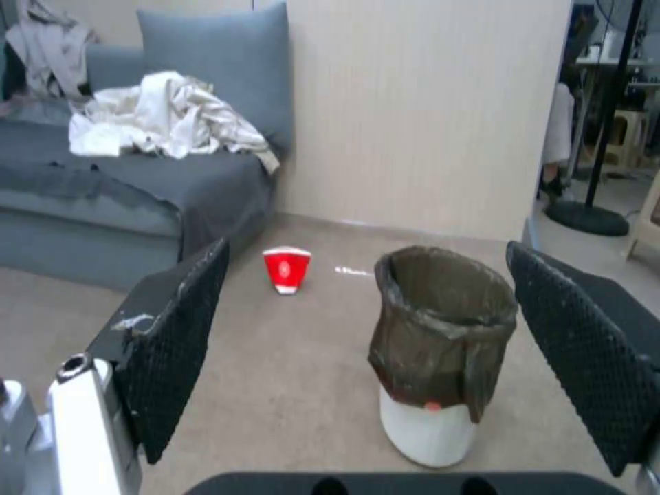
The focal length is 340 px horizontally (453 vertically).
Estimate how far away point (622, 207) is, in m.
2.155
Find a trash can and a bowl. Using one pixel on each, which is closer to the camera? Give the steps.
Trash can: pixel (440, 357), depth ≈ 54.0 cm
Bowl: pixel (287, 270), depth ≈ 105.3 cm
Compare the depths: 54.0 < 105.3
Closer: trash can
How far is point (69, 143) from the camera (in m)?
1.136
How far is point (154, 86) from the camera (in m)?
1.179
